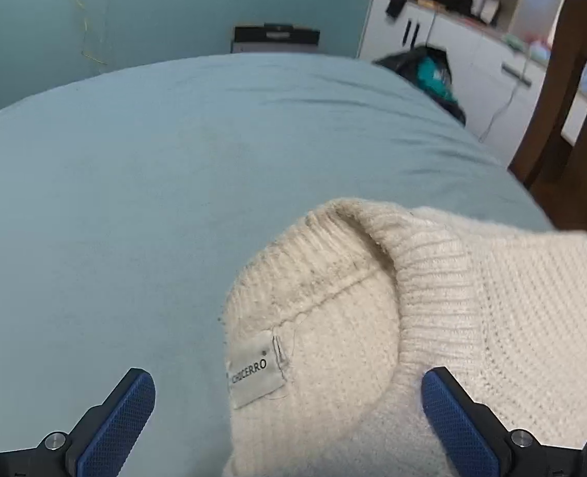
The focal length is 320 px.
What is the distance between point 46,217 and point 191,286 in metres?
0.202

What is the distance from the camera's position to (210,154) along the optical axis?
1.235 ft

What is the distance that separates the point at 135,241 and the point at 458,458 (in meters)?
0.287

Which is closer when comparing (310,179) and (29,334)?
(29,334)

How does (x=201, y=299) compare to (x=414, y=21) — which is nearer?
(x=201, y=299)

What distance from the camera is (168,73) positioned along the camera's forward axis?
581mm

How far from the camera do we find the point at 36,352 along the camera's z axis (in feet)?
0.593

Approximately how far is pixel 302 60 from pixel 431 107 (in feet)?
1.058

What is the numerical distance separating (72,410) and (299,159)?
1.170 feet

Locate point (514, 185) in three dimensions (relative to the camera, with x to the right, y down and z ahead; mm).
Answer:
(402, -109, 480)

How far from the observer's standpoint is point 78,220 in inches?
10.92

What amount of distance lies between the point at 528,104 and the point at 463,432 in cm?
110.5

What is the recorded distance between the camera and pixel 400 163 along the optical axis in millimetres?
430

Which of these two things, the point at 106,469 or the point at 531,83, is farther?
the point at 531,83

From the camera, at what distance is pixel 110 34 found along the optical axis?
1.164m

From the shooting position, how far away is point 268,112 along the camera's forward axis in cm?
47.6

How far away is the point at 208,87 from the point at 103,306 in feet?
1.503

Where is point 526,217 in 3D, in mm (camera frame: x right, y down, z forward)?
(378, -47, 420)

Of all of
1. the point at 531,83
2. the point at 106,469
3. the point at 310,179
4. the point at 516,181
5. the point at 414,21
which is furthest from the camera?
the point at 414,21

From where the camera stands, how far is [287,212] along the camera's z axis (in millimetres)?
321

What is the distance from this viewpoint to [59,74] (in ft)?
3.840

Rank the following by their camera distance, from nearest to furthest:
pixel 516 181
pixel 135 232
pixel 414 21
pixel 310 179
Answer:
pixel 135 232, pixel 310 179, pixel 516 181, pixel 414 21

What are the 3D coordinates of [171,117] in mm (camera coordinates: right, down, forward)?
(-183, -189, 439)
